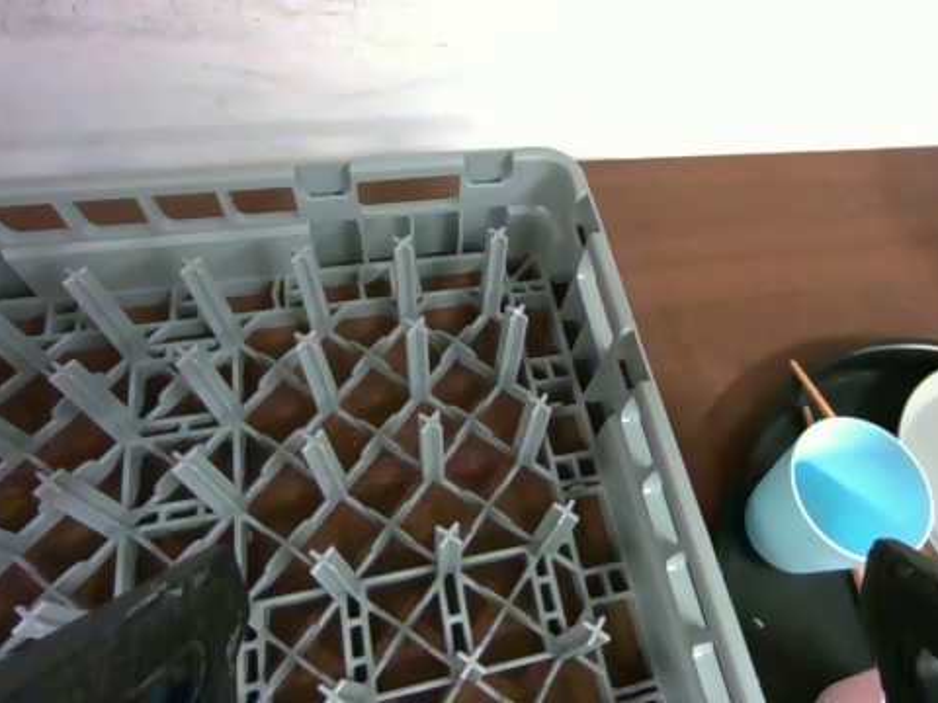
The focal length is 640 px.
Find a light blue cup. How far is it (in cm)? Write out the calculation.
Pixel: (841, 496)
Edge pixels: (746, 522), (920, 468)
Size in pixels = sqrt((920 - 746)**2 + (522 - 468)**2) = 182 px
Physical size ~ 9.7 cm
Distance = focal length * physical size / size in pixels = 640 * 9.7 / 182 = 34.1 cm
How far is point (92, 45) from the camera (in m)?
0.371
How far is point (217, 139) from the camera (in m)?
0.446
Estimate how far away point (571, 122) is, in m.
0.499
